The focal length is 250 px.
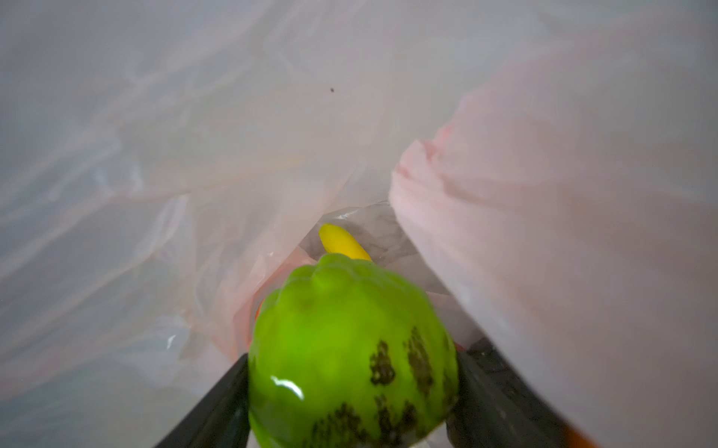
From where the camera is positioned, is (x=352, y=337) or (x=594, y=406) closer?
(x=352, y=337)

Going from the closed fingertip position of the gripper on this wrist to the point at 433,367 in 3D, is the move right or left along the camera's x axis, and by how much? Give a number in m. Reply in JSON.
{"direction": "right", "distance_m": 0.025}

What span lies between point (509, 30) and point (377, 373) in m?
0.35

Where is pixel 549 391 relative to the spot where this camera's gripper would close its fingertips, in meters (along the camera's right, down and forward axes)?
(0.130, 0.054, 0.070)

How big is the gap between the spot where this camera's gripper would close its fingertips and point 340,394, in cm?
2.7

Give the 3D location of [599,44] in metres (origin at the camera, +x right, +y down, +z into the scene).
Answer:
(0.237, -0.159, 0.240)

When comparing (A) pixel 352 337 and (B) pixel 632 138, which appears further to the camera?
(B) pixel 632 138

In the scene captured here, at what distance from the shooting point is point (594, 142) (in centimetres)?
21.1

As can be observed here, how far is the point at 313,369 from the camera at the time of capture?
0.07 meters

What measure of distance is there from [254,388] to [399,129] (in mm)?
251

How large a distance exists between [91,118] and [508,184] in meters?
0.60

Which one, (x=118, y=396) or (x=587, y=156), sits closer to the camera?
(x=587, y=156)

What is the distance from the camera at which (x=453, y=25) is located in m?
0.30

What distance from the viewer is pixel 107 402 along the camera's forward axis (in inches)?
9.91

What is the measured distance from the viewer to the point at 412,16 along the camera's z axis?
1.060ft

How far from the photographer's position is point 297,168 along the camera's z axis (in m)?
0.29

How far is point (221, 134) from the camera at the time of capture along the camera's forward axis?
1.134ft

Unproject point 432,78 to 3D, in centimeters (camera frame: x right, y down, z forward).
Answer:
(8.8, -15.1, 28.1)

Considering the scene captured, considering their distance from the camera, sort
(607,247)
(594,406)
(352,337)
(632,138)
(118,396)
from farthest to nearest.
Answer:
(118,396) > (632,138) > (607,247) > (594,406) > (352,337)

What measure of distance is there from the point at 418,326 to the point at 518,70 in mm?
287

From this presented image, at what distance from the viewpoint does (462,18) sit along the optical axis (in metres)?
0.30

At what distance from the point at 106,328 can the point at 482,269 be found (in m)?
0.40

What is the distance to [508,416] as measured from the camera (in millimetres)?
63

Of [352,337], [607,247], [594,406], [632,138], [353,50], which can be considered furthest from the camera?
[353,50]

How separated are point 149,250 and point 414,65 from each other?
0.38 m

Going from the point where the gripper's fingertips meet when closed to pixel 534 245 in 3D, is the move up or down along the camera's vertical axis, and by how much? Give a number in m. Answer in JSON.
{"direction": "up", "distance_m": 0.033}

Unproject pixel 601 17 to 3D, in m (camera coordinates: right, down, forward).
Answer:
(0.248, -0.191, 0.250)
